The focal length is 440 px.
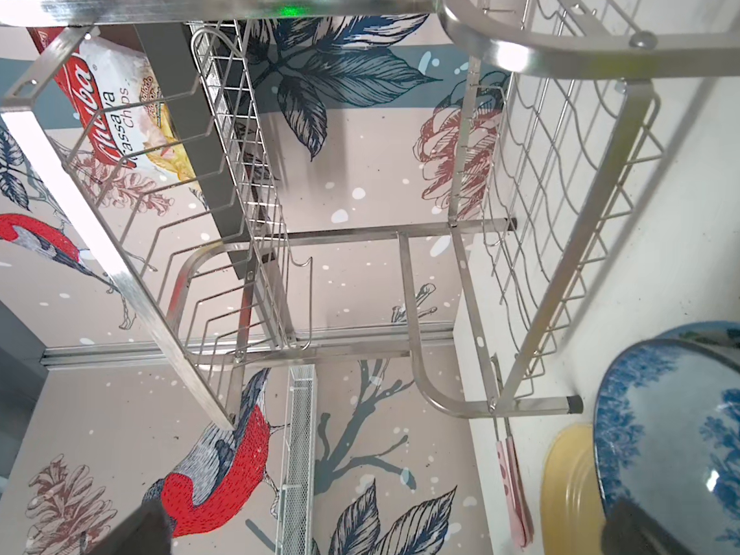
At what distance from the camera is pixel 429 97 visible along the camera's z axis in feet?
2.014

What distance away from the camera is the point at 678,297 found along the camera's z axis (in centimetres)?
26.6

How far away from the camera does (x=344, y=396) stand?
0.987m

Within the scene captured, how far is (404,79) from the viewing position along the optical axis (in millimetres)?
595

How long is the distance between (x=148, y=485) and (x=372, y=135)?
0.778 meters

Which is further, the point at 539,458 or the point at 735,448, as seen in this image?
the point at 539,458

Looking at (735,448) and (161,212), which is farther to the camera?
(161,212)

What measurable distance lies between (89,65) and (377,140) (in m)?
0.365

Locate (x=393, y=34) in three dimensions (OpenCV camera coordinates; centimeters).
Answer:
(3.1, -29.0, 55.0)

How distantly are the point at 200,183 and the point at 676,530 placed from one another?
48.6cm

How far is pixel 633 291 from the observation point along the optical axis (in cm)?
31.2

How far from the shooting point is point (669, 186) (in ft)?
0.875

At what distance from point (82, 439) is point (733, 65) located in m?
1.155

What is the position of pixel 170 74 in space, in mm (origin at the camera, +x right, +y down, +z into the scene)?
(-179, -172, 401)

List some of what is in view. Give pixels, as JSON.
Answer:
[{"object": "dish rack", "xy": [307, 11]}]

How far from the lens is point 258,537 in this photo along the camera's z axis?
33.07 inches

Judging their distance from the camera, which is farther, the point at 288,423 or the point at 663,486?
the point at 288,423

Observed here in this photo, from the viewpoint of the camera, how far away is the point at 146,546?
0.087m
